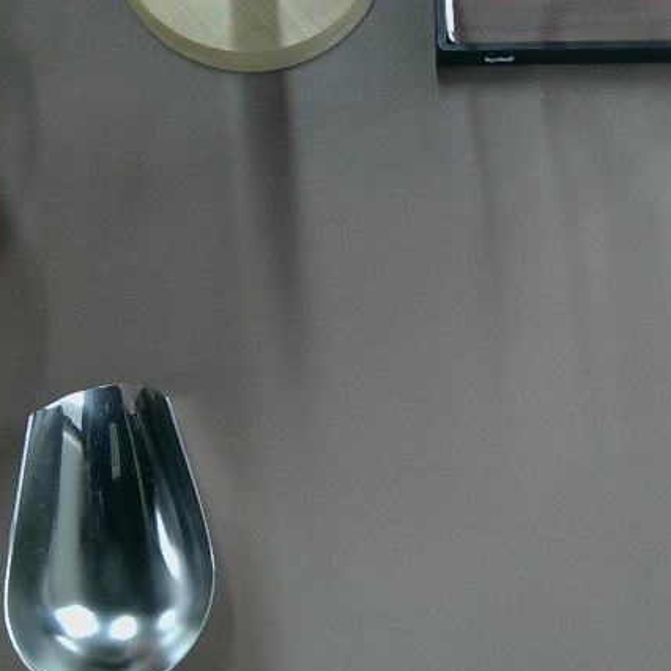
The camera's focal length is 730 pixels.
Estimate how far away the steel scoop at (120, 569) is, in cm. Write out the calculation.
Actual span ~ 9.7 cm
Edge pixels: (8, 556), (213, 581)
Span in the image = sqrt((213 - 8)**2 + (581 - 556)**2) = 207 px
Depth = focal length * actual span / span in the image = 730 * 9.7 / 207 = 34.2 cm
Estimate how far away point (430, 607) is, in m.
0.38
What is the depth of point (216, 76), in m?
0.40
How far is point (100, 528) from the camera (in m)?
0.35
